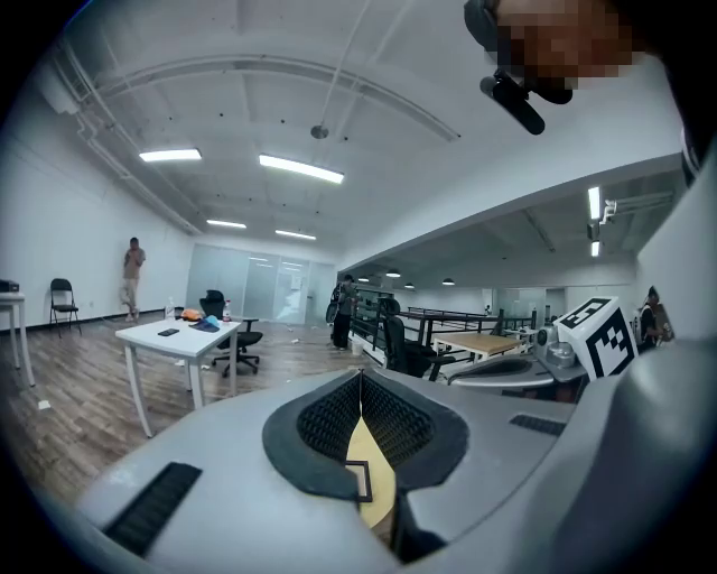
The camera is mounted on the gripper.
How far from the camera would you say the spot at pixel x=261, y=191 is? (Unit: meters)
3.87 metres.
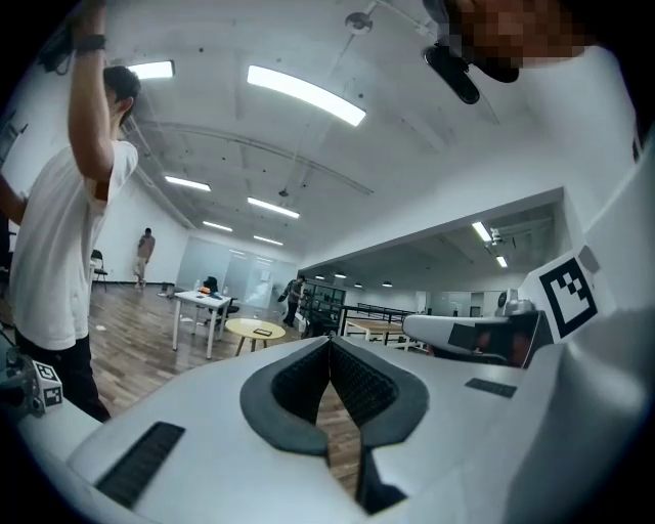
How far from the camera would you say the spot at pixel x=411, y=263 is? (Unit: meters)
6.54 metres.
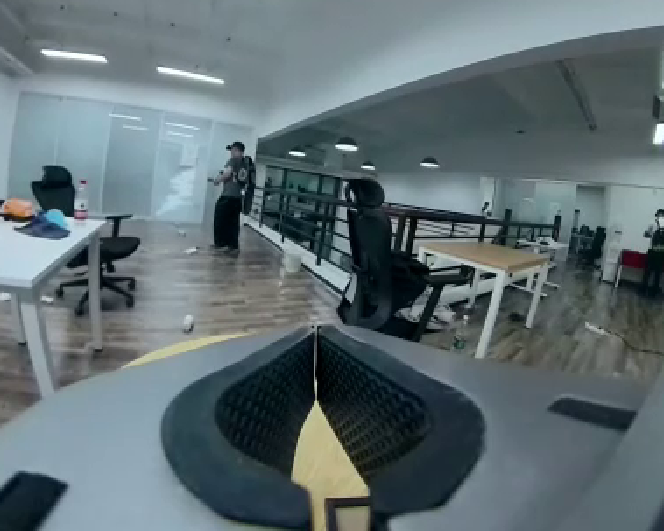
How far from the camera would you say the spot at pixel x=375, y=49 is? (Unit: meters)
2.19 metres.
